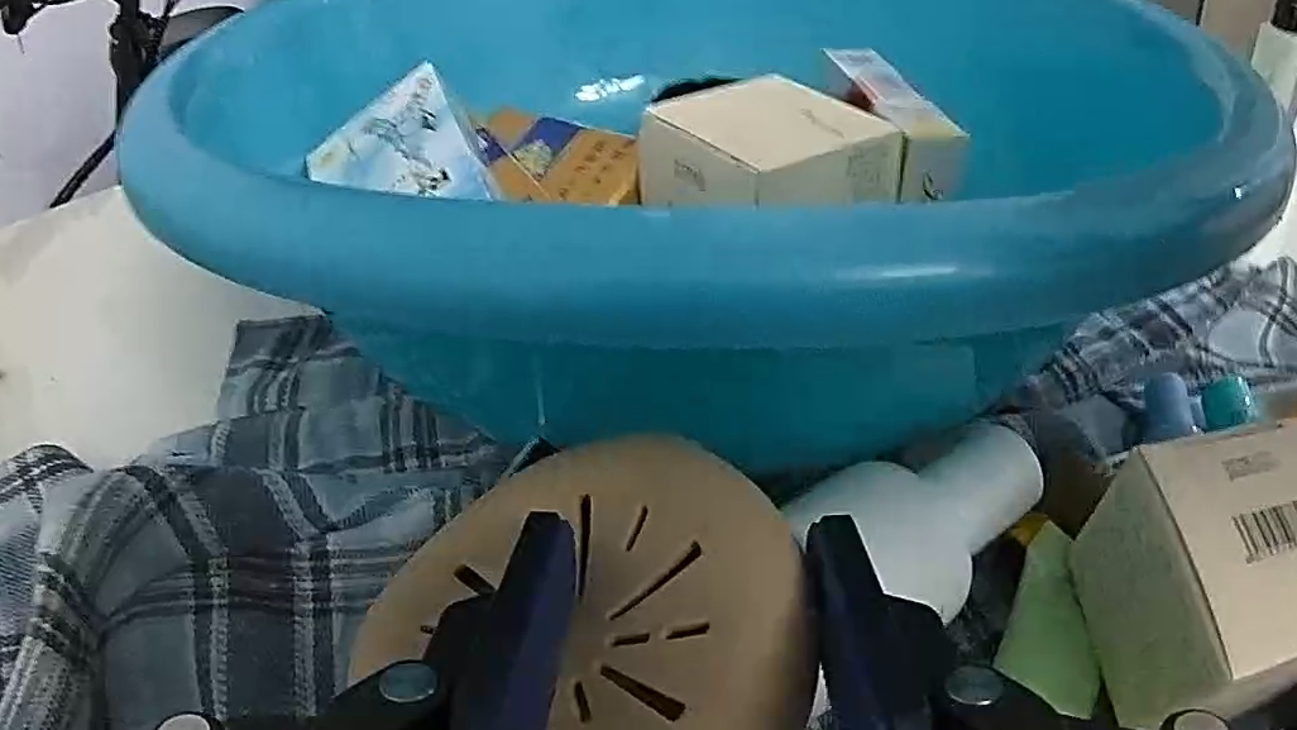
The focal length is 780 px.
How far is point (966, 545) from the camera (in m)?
0.154
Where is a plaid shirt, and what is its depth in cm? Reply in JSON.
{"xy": [258, 552], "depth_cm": 15.2}
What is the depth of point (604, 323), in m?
0.091
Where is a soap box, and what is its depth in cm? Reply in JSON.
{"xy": [764, 141], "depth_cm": 21.1}
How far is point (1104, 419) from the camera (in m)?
0.212
